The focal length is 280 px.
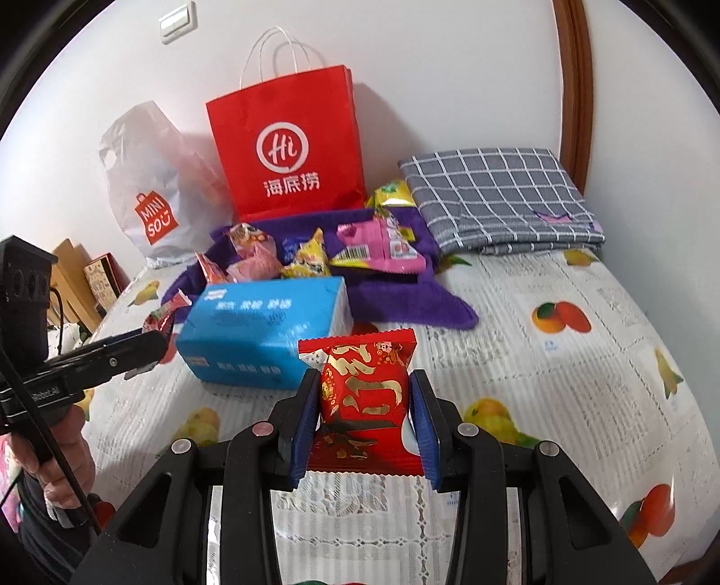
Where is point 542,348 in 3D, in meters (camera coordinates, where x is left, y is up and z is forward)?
(-0.171, -0.040, 0.228)

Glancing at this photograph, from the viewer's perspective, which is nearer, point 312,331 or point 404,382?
point 404,382

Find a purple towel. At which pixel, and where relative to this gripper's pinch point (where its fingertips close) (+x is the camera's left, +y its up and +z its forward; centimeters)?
[405, 306], offset (-3.7, 3.6, 13.8)

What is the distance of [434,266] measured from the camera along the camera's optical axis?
0.314 metres

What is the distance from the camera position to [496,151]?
1.388 feet

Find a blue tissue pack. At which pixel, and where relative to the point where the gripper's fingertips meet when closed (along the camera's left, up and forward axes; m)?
(266, 333), offset (0.078, 0.016, 0.075)

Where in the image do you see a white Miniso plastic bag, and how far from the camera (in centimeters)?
(149, 189), 33.7 centimeters

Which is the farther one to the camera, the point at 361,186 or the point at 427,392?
the point at 361,186

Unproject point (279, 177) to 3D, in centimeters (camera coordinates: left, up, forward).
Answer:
(13.8, 20.6, 39.6)

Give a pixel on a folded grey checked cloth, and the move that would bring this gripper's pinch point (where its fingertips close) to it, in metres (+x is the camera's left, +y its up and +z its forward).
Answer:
(500, 202), offset (-0.217, 0.205, 0.262)

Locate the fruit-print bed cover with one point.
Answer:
(562, 383)

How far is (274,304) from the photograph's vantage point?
22.5 centimetres

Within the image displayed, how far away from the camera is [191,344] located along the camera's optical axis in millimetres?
209

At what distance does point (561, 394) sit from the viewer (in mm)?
188

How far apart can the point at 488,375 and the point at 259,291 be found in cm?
21.8

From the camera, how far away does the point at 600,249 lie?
0.397 m

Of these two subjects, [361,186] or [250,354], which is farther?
[361,186]

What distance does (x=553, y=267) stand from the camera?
0.322m

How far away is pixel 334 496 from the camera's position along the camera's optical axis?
15.6 cm

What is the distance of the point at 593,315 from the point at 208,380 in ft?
1.401

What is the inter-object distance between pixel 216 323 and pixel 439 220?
300mm

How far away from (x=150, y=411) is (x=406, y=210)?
43.2cm

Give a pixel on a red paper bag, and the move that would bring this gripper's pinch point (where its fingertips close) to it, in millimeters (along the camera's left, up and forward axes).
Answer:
[290,144], offset (114, 280, 227)
